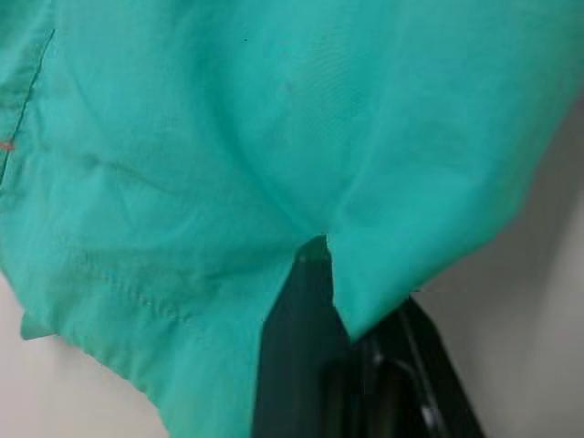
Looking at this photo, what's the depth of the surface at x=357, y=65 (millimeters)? About 74 millimeters.
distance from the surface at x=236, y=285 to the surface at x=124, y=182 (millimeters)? About 46 millimeters.
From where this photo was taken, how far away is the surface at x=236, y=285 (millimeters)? 96 millimeters.
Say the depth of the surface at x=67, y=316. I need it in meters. Roughly 0.128 meters.
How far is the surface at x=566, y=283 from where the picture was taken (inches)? 3.3 inches from the camera.
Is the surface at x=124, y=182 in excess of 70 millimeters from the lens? yes
